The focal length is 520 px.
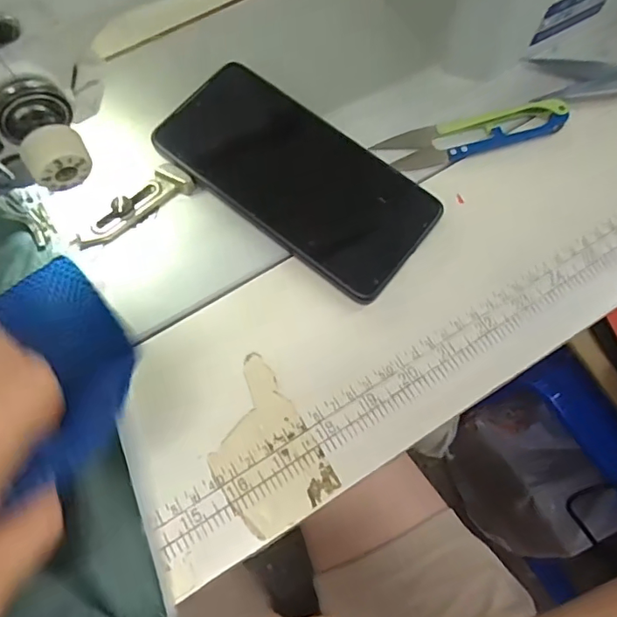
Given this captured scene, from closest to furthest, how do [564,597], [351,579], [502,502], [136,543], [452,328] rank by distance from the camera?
[136,543]
[452,328]
[351,579]
[502,502]
[564,597]

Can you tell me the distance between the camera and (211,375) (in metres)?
0.276

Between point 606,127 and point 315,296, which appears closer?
point 315,296

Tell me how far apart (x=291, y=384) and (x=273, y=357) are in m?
0.018

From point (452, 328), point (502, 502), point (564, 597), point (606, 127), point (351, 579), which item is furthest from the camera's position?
point (564, 597)

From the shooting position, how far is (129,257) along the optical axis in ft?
0.980

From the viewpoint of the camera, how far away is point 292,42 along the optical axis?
0.348 meters

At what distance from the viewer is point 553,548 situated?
2.370 feet

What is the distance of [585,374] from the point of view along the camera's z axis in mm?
517

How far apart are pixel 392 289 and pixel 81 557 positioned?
0.662ft

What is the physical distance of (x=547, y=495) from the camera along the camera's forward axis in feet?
2.250

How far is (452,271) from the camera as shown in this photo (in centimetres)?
30.0

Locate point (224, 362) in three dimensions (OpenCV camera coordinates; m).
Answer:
(-0.045, 0.029, 0.278)

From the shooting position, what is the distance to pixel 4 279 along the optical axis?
28.0 centimetres

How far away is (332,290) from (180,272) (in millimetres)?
86

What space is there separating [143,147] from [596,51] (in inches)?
11.67

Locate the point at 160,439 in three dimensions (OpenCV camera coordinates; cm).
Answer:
(-7.5, 6.6, 26.6)

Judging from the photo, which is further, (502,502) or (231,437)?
(502,502)

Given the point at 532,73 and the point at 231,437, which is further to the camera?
the point at 532,73

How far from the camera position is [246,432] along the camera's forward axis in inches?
10.54

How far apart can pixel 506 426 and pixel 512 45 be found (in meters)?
0.521

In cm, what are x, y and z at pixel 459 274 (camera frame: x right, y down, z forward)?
(8.6, -1.9, 29.9)

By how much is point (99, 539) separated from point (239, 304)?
0.132 m
